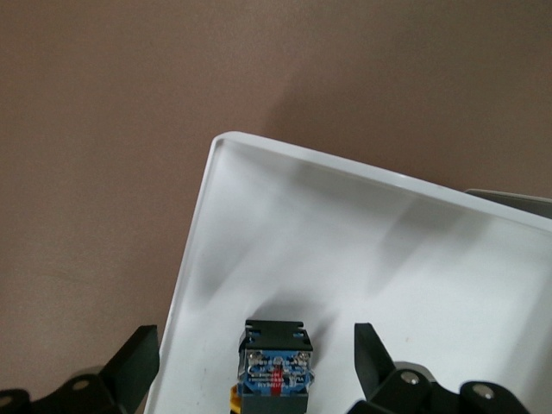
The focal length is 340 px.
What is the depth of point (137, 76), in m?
0.23
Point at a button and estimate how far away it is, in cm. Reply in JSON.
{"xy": [274, 369], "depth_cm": 16.0}
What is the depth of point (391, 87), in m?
0.24
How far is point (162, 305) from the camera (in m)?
0.26
